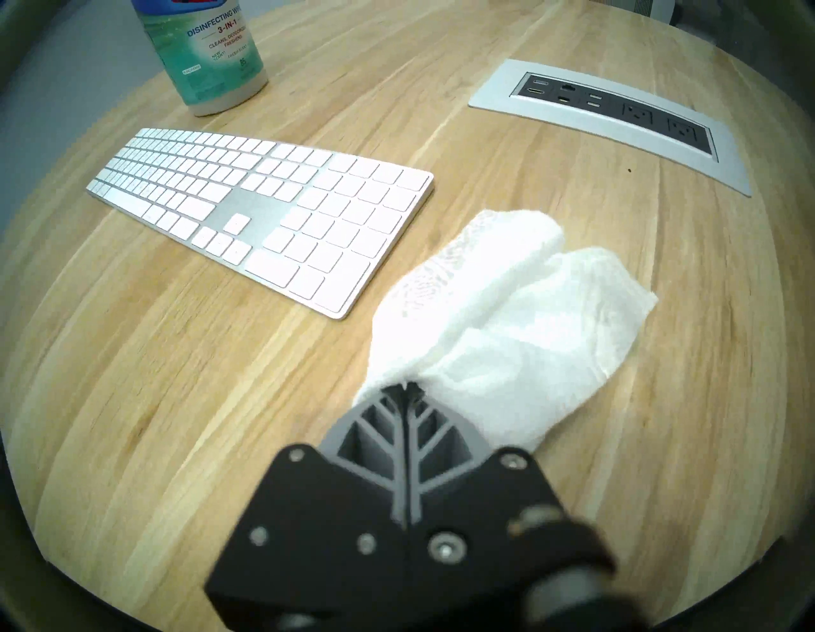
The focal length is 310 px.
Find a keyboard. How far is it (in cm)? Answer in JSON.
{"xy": [307, 220], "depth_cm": 19.4}
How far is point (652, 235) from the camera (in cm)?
16.4
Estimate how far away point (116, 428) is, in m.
0.145
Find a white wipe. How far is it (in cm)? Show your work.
Position in the image: (510, 327)
Edges: (401, 280), (595, 391)
Size in pixels = sqrt((595 - 401)^2 + (391 - 280)^2) = 224 px
Actual size: about 10.1 cm
Distance = focal length * actual size / size in pixels = 310 * 10.1 / 224 = 14.0 cm
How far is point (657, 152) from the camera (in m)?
0.200
